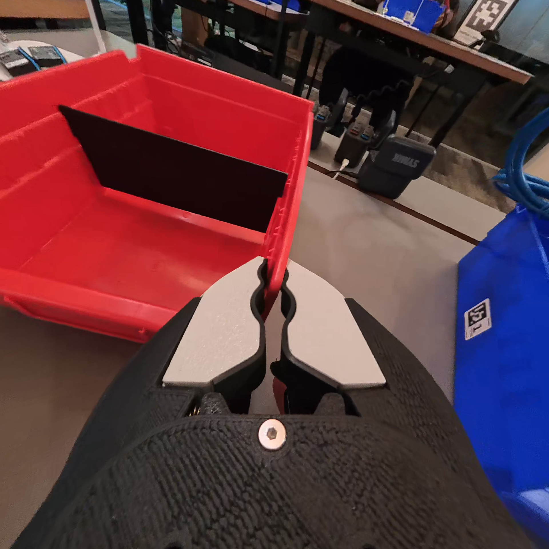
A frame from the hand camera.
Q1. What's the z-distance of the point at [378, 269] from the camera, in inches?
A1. About 11.3 inches.

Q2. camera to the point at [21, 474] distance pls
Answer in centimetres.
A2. About 12.4 centimetres.

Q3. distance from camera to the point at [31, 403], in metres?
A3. About 0.142 metres.

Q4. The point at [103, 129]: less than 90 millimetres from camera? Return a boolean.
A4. False

